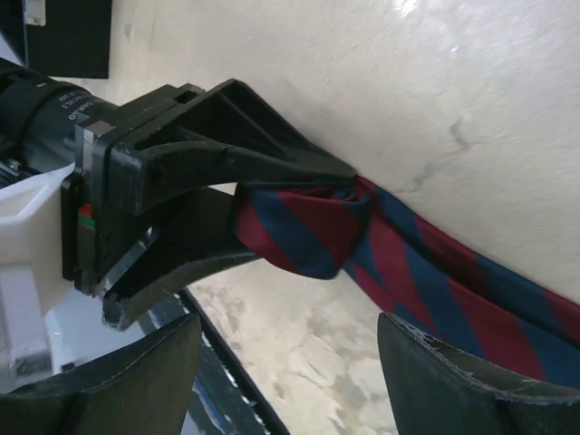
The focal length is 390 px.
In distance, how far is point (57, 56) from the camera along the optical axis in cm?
38.9

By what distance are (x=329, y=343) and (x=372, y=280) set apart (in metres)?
0.07

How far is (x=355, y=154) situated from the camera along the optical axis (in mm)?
211

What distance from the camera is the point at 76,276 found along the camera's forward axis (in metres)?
0.16

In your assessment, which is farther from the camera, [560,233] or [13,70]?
[13,70]

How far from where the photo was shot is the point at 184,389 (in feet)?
0.39

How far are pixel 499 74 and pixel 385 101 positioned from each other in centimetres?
5.3

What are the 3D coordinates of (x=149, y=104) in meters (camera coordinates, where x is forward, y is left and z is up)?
(0.169, 0.060, 0.048)

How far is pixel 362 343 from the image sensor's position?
0.759ft

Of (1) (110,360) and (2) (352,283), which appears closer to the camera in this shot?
(1) (110,360)

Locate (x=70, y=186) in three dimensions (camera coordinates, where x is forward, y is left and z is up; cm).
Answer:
(13.3, 7.5, 1.1)

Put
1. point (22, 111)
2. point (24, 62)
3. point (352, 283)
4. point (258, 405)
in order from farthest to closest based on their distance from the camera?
point (24, 62)
point (258, 405)
point (352, 283)
point (22, 111)

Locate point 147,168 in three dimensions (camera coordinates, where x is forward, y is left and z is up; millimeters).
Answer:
(124, 45, 16)

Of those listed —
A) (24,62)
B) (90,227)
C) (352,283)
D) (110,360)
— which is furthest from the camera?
(24,62)

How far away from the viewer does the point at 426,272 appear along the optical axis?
180 mm

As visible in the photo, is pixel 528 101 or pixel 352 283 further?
pixel 352 283

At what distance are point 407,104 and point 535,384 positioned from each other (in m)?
0.14

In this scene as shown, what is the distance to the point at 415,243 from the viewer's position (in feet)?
0.62

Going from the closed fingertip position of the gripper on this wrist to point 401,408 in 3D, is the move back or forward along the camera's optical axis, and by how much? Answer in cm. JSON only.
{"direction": "back", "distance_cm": 4.1}

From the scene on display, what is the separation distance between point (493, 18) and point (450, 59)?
2.1 cm

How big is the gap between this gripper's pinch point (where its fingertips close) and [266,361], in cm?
18.2

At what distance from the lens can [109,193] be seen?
0.430 ft

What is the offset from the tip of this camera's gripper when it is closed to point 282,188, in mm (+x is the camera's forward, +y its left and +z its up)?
(37, 2, 51)

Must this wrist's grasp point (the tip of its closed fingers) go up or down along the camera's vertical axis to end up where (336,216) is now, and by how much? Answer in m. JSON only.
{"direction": "up", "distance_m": 0.038}

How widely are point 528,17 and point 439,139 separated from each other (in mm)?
55

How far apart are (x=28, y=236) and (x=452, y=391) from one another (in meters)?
0.12

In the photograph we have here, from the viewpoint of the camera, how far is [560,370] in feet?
0.49
